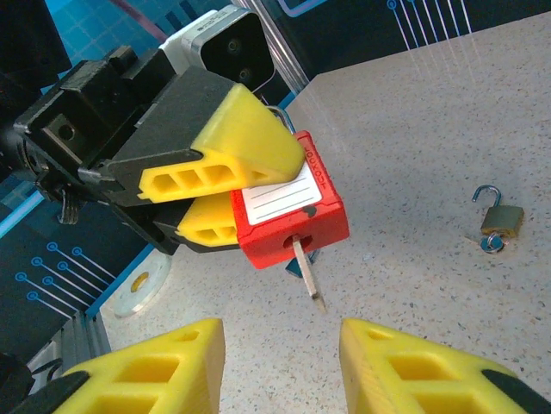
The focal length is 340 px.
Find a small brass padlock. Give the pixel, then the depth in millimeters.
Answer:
[499,216], 267 millimeters

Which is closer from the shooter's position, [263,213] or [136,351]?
[136,351]

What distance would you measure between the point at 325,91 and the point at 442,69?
0.262m

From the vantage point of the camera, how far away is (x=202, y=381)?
0.235ft

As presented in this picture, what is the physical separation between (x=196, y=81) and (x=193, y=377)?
0.114m

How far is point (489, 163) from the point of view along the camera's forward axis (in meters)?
0.322

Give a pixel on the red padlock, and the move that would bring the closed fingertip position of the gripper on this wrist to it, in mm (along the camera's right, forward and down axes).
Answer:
(287, 211), offset (3, 25, -34)

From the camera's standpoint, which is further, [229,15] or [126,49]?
[229,15]

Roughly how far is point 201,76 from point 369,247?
0.833 feet

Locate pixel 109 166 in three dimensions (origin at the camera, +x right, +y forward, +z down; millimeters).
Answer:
(-62, 124, -16)

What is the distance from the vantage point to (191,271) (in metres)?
0.522

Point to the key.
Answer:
(306,274)

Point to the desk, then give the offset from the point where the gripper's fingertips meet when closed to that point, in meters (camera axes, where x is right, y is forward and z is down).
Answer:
(430,128), offset (0.189, 0.321, -0.135)

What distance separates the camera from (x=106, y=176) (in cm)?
12.9

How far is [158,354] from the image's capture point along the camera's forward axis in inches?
2.82

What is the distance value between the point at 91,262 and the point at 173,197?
25.74 inches

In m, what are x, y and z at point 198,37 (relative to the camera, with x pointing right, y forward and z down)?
(-0.041, 0.175, -0.090)

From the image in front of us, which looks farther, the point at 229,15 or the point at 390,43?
the point at 390,43

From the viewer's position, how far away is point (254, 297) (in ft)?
1.282

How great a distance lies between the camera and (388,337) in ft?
0.253

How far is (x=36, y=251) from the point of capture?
24.70 inches
